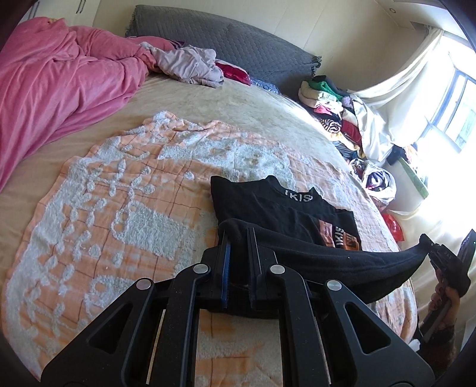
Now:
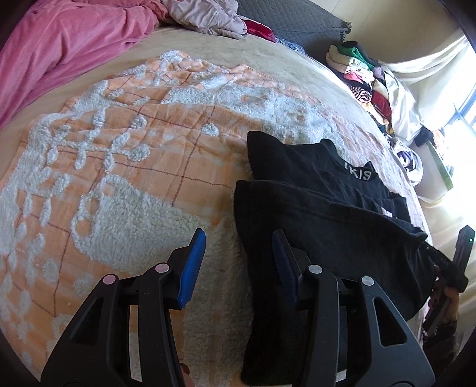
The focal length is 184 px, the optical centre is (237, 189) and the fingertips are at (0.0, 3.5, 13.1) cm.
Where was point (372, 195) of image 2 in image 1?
[311, 212]
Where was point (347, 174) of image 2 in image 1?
[286, 198]
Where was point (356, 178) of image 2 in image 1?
[296, 200]
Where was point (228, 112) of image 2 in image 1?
[199, 164]
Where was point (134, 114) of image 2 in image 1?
[143, 165]
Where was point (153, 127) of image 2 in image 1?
[154, 174]
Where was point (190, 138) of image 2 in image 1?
[177, 181]
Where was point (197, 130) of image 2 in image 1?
[181, 176]
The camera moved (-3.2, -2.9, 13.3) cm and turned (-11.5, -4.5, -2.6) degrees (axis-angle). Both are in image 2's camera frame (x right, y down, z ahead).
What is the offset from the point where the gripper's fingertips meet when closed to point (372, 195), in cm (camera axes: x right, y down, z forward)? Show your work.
Match in image 1: (311, 212)
Lens distortion: too large to triangulate
Depth by eye: about 25.8 cm
Right of the camera: about 23.5 cm
Down from the camera: about 1.1 cm
From the fingertips = (right, down, depth) - fingertips = (23.5, 1.1, 25.8) - (0.0, 3.5, 13.1) = (23.5, -2.4, 12.7) cm
Would closing now pinch that exact spot? no
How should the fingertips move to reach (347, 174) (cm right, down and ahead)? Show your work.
Match in image 1: (286, 198)
Lens distortion: too large to triangulate
Depth by eye: about 24.9 cm
Right of the camera: about 17.1 cm
Down from the camera: about -2.3 cm
From the fingertips = (right, down, depth) - fingertips = (17.1, -2.3, 24.9) - (0.0, 3.5, 13.1) = (17.1, -5.8, 11.8) cm
Would closing now pinch that exact spot? no
